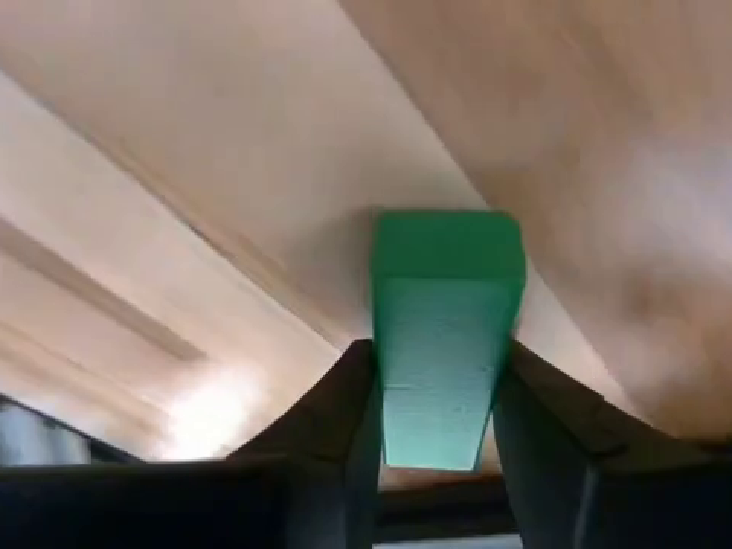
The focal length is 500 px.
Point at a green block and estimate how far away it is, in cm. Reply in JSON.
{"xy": [447, 260], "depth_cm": 8.0}
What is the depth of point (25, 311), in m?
0.135
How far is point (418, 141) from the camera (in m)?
0.082
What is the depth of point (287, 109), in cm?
8.1
